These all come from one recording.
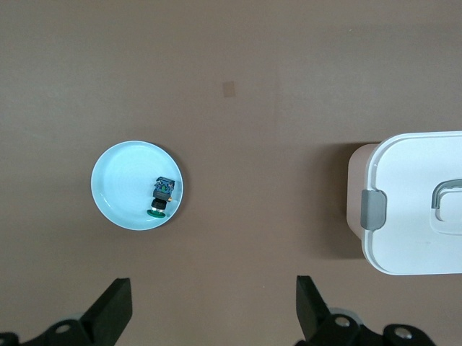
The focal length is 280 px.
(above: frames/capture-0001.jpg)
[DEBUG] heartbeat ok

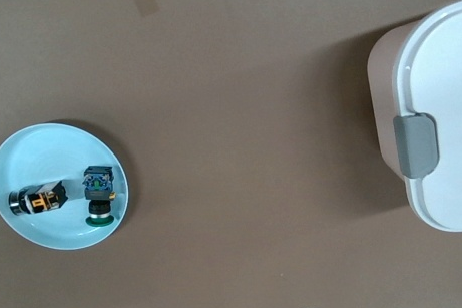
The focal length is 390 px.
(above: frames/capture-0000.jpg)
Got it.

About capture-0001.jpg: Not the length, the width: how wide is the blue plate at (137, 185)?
approx. 18.8 cm

